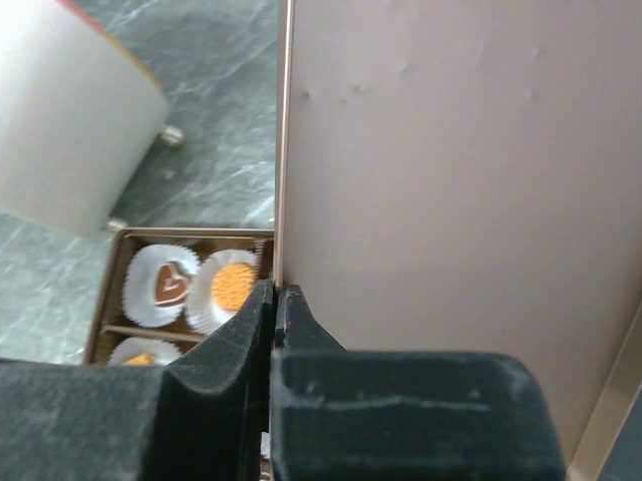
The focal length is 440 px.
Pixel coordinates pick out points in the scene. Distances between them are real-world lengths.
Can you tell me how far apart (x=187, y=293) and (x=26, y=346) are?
0.734 feet

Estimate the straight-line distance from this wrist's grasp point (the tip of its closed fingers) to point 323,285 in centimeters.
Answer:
3.4

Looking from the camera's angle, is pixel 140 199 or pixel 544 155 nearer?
pixel 544 155

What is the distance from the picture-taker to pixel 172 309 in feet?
1.433

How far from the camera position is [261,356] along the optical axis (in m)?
0.085

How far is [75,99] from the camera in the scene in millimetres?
350

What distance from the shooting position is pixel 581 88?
0.554 feet

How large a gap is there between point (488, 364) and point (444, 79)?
5.74 inches

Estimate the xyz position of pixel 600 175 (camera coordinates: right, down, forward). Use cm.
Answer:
(11.5, -2.7, 18.3)

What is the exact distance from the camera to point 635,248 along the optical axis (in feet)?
0.655

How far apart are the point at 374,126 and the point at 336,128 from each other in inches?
0.56

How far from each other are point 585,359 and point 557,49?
14.7 centimetres

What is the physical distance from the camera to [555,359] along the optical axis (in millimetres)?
216

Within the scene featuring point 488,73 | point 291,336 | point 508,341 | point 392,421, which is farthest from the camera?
point 508,341

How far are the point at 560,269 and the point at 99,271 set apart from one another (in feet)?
1.536

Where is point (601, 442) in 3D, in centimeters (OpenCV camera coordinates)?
(15.0, 10.8, 23.9)

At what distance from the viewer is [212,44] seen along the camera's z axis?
556 millimetres

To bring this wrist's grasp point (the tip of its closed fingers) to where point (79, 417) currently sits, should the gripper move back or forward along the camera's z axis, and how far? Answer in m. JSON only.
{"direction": "back", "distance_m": 0.118}

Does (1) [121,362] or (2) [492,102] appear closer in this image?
(2) [492,102]

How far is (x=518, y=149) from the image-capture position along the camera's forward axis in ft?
0.570

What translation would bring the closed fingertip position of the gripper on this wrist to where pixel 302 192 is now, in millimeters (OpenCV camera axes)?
(6, -36, 17)

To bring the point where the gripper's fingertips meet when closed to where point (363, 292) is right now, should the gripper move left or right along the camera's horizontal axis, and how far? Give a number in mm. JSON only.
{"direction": "right", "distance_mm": 31}

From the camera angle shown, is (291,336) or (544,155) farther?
(544,155)

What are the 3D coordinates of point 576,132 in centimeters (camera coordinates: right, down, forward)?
(10.0, -4.2, 17.5)

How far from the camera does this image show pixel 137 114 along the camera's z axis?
407mm

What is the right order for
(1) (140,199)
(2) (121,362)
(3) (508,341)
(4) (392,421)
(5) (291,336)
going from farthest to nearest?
(1) (140,199) > (2) (121,362) > (3) (508,341) > (5) (291,336) > (4) (392,421)

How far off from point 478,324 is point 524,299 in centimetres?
2.3
